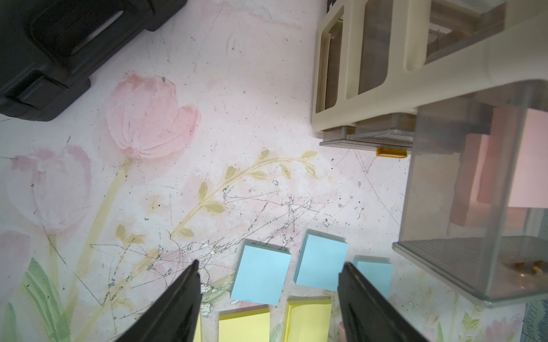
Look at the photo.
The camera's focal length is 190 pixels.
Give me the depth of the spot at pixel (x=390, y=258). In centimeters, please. about 35.9 cm
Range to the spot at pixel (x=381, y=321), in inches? about 2.5 in
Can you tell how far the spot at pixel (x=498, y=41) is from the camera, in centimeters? about 9.6 cm
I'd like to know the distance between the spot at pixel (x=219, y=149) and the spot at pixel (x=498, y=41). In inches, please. about 10.4 in
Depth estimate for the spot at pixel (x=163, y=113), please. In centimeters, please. about 25.9 cm
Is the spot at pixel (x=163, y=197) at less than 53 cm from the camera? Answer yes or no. yes
